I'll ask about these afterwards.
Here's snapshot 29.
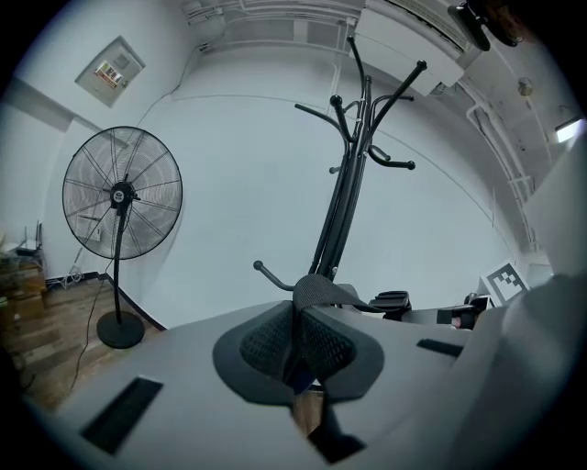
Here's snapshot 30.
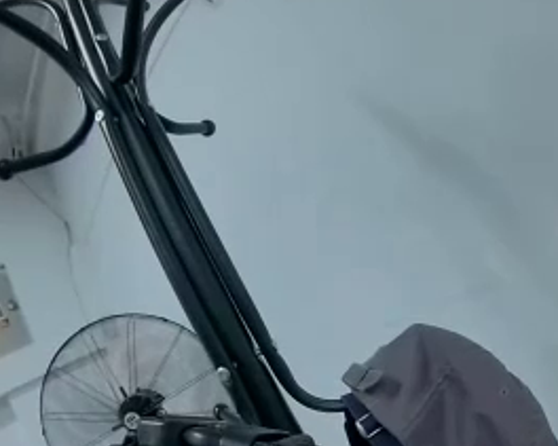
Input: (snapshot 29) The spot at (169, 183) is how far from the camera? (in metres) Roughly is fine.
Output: ~0.75 m
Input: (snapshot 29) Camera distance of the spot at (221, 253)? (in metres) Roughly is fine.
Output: ~0.81 m
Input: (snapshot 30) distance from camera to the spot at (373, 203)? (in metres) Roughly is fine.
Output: ~0.74 m
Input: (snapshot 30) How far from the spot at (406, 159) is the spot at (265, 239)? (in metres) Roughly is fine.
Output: ~0.46 m
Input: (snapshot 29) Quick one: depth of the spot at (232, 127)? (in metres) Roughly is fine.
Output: ~0.90 m
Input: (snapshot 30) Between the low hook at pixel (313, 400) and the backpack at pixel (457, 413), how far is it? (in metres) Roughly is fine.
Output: ~0.11 m
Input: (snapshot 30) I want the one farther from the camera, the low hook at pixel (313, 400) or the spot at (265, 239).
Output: The spot at (265, 239)
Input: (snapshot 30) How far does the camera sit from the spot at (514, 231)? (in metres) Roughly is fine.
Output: ~0.56 m
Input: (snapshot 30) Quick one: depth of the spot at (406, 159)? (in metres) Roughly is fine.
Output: ~0.69 m
